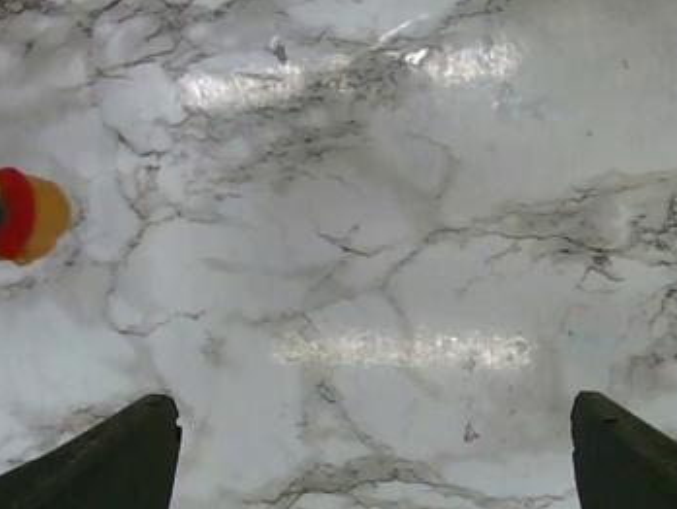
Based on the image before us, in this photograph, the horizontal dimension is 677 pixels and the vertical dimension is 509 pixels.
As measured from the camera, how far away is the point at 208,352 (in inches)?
14.76

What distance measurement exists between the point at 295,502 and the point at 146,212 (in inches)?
6.21

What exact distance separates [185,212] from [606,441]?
27.7cm

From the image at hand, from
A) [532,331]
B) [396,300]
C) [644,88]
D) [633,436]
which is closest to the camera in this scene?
[633,436]

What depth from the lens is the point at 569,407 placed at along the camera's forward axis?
310mm

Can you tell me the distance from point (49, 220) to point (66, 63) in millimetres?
140

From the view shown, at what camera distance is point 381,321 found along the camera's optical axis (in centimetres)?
33.7

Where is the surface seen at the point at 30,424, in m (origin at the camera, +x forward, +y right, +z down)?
(0.429, -0.170, 0.094)

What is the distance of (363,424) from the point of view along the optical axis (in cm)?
34.9

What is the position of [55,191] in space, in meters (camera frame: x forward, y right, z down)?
(0.272, -0.097, -0.021)

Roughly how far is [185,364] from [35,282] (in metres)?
0.094

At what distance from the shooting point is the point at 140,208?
0.375 meters

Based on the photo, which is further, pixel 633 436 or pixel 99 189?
pixel 99 189

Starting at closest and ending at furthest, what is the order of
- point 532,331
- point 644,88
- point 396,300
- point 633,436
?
point 633,436 → point 644,88 → point 532,331 → point 396,300

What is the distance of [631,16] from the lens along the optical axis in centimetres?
27.8

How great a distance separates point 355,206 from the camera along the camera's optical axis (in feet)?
1.090

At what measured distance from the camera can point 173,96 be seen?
14.06 inches

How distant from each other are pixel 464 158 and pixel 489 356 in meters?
0.084

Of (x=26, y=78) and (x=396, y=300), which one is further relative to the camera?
(x=26, y=78)

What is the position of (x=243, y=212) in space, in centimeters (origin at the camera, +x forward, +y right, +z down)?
(35.4, -4.3, -1.8)

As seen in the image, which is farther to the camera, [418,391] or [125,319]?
[125,319]

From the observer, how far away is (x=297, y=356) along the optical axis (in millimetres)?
356

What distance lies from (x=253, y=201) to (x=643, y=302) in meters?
0.174
